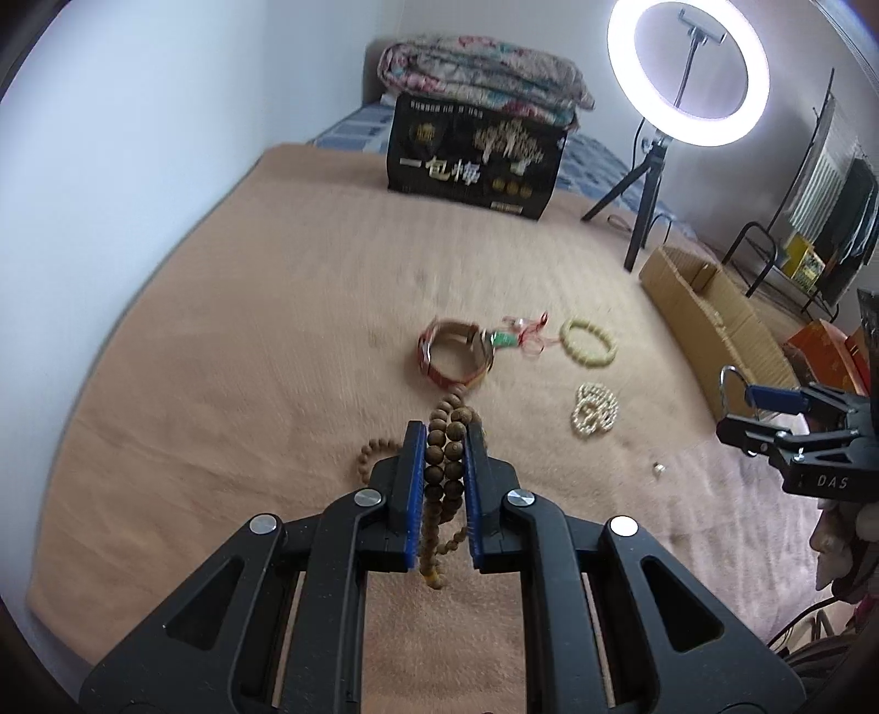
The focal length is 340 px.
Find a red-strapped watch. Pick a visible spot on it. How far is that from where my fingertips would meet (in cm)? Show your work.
Where the fingertips would meet: at (440, 435), depth ≈ 13.1 cm
Red-strapped watch: at (480, 340), depth ≈ 26.2 cm
Ahead = object depth - fingertip depth = 26.2 - 13.1 = 13.1 cm
Right of the fingertips ≈ 3.1 cm
Down from the fingertips ≈ -3.9 cm
Total distance = √(ahead² + right² + down²) = √(13.1² + 3.1² + (-3.9)²) = 14.0 cm
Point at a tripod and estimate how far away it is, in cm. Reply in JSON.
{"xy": [654, 162], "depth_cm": 36.4}
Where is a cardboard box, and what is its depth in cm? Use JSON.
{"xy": [446, 150], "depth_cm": 40.3}
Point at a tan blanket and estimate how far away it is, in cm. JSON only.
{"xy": [233, 397], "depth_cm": 21.0}
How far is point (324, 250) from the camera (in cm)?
33.0
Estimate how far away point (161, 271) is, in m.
0.269
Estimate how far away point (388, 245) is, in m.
0.355
